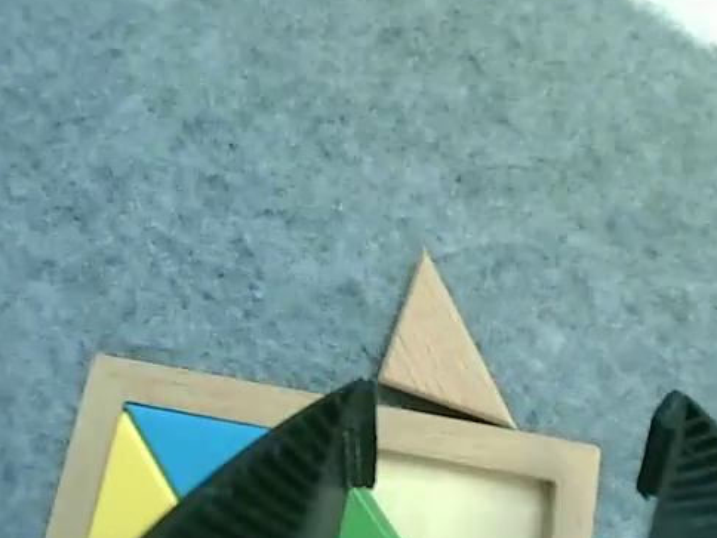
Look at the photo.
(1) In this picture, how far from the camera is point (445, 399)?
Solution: Estimated at 15.5 cm.
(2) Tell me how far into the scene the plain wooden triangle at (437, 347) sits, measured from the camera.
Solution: The depth is 15.8 cm.
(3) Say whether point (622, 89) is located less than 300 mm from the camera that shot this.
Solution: yes
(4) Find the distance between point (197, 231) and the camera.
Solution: Estimated at 17.8 cm.
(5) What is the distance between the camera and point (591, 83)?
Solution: 17.8 cm or so.
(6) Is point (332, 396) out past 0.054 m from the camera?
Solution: yes
